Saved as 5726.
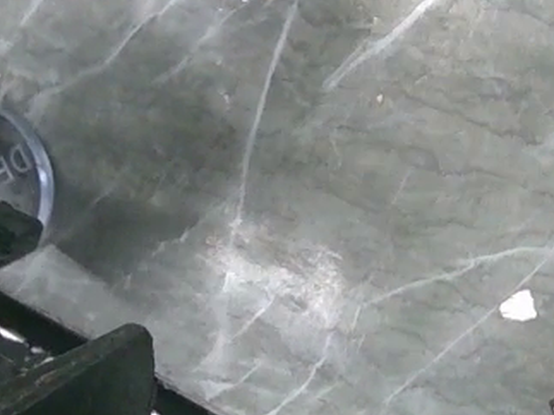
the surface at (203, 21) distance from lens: 8.7 inches
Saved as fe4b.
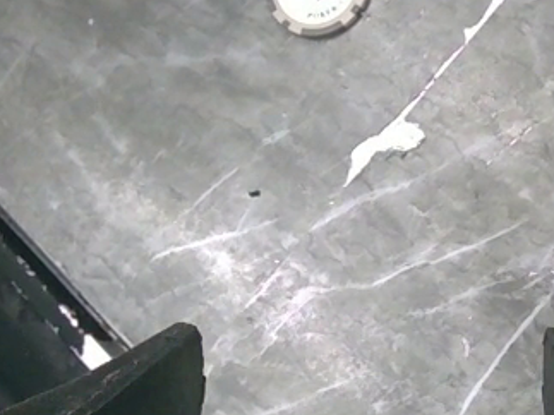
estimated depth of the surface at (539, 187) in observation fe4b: 9.4 inches
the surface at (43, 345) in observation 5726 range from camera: 9.9 inches
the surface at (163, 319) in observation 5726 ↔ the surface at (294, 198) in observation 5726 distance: 2.3 inches
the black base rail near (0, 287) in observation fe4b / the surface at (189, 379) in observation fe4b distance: 8.0 inches
